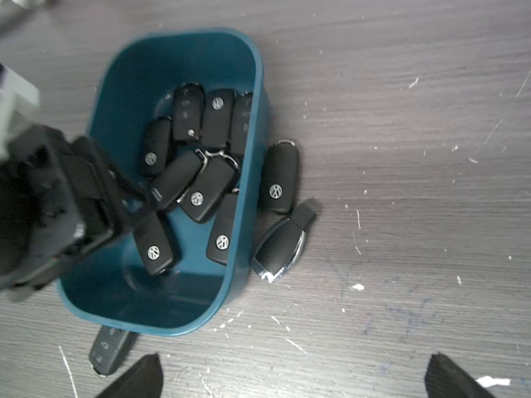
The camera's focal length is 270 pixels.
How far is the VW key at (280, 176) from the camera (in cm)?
24.8
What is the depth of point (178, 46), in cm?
26.4
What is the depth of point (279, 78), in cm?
30.1
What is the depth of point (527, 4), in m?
0.256
